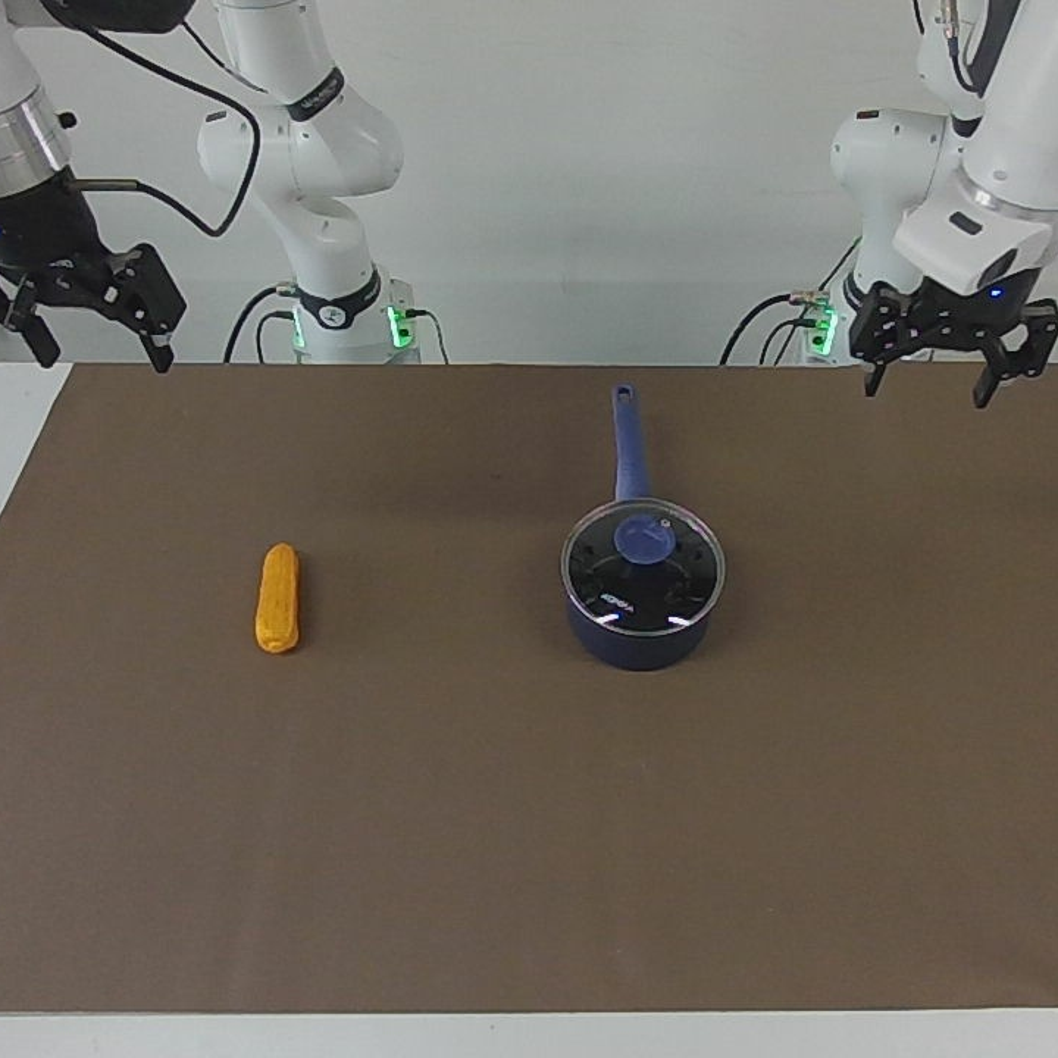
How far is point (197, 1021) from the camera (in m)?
0.771
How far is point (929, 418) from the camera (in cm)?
118.1
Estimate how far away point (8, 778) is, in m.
0.889
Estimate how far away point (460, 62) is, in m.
1.540
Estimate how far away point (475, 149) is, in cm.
166.9
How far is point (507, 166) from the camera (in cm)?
169.7
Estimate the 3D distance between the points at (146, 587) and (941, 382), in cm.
103.0
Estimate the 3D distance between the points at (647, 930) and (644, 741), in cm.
18.1
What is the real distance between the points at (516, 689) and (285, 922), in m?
0.304
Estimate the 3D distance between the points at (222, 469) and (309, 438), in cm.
11.2
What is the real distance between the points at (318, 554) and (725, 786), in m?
0.529
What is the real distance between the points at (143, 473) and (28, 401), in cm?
22.2
